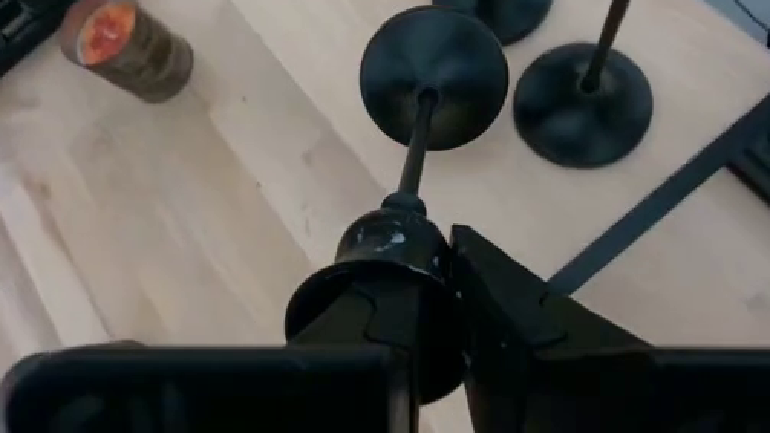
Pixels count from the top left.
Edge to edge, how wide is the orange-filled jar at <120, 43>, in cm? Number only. 6.8
